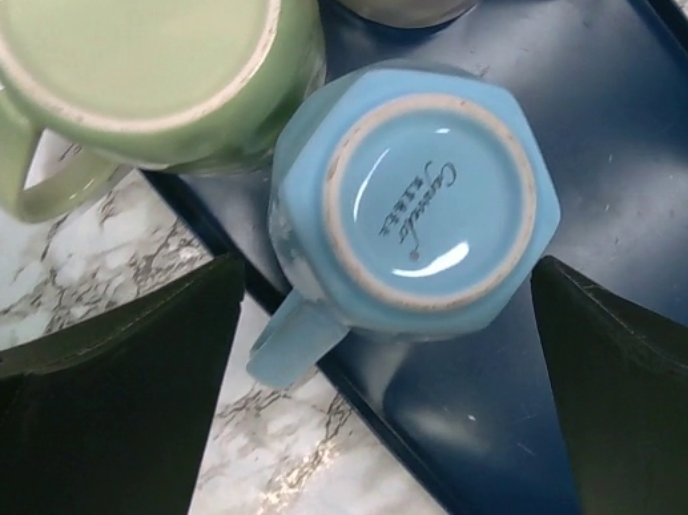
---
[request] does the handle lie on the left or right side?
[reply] Left
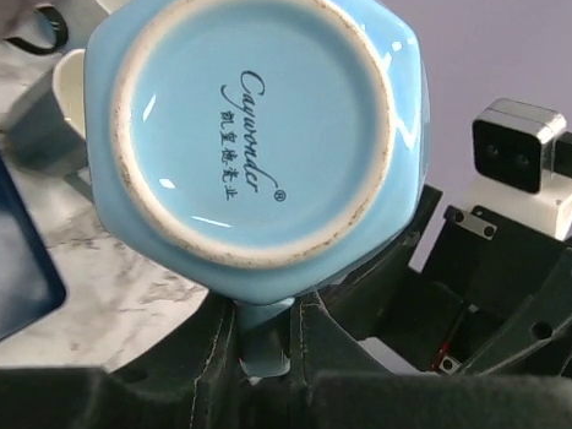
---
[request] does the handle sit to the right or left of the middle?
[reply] Left
